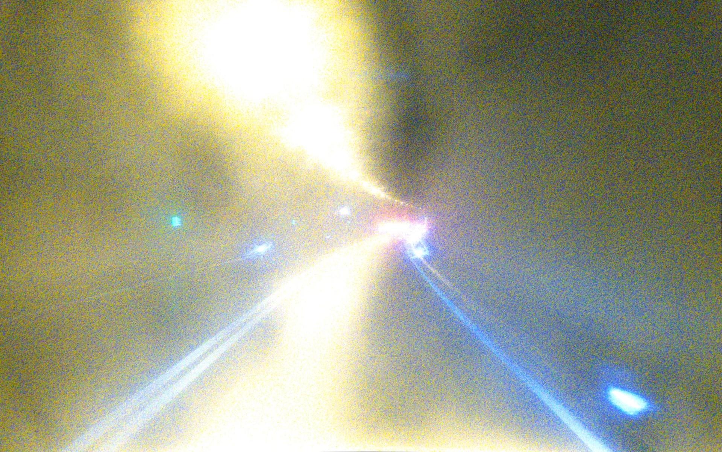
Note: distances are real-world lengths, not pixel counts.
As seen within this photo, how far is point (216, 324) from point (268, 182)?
28703mm

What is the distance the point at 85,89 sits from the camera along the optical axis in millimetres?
13922

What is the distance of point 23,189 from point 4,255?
1.33 m

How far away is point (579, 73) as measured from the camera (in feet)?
30.0

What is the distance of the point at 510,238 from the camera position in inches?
578

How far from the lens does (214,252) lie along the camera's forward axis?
2550cm

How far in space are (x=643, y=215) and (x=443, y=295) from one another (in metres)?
6.19

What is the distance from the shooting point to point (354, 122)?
2266cm

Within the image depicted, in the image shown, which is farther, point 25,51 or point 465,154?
point 465,154

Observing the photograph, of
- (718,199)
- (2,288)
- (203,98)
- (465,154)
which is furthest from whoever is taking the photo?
(465,154)

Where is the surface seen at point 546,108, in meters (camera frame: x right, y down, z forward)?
(3.35, -2.01, 11.28)

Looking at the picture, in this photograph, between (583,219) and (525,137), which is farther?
(525,137)

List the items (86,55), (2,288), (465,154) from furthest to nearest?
(465,154) > (86,55) > (2,288)

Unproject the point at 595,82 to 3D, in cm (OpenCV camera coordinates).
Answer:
(331, -192, 880)

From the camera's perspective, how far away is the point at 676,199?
22.0 feet

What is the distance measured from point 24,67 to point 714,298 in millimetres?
12105

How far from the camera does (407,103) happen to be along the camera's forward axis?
1894 centimetres

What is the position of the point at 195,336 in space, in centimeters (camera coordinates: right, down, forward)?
(-214, 135, 758)

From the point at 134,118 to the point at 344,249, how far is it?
1786 centimetres

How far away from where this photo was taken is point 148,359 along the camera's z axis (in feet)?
21.6

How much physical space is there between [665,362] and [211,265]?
53.7 ft

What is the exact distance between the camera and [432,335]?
27.8 feet

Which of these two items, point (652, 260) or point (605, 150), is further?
point (605, 150)
